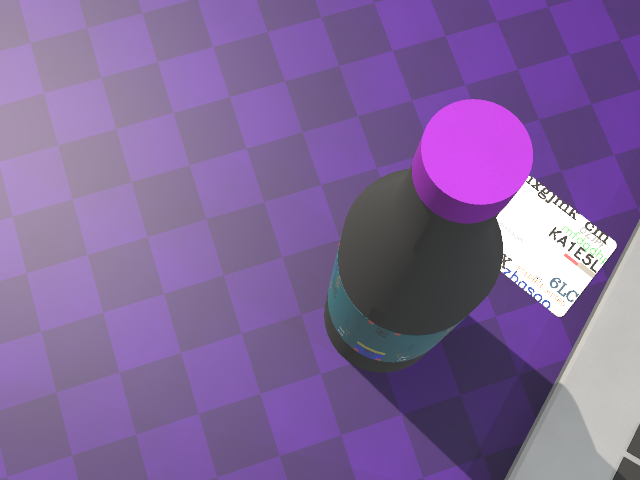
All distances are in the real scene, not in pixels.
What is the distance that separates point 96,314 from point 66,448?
6.8 cm

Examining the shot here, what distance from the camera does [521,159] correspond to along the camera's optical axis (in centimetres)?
23.0

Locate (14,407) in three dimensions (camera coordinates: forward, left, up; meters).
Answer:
(0.432, 0.152, -0.083)

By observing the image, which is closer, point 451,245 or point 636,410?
point 451,245

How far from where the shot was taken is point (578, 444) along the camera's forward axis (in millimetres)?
426

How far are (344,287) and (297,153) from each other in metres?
0.16

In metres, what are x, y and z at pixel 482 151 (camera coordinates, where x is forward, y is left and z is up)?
(0.230, -0.043, 0.023)

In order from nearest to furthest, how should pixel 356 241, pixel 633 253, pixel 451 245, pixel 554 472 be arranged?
pixel 451 245 → pixel 356 241 → pixel 554 472 → pixel 633 253

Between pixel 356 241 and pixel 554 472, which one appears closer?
pixel 356 241

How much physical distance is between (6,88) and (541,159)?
0.30 metres

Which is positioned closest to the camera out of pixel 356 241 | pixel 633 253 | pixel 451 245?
pixel 451 245

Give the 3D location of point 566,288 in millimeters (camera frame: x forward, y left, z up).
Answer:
(459, -131, -26)

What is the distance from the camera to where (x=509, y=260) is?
46.2cm

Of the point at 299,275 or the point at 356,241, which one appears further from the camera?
the point at 299,275

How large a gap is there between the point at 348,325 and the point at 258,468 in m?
0.10

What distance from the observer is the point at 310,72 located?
48.8cm

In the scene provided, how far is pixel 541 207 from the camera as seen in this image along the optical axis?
471mm

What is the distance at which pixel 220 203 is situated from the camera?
0.47 metres

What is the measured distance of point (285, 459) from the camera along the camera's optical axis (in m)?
0.43

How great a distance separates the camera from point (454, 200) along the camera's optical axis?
0.745 feet

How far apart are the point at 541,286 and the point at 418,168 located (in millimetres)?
246

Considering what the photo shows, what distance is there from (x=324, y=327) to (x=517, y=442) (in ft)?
0.37

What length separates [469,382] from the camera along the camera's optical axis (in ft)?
1.46
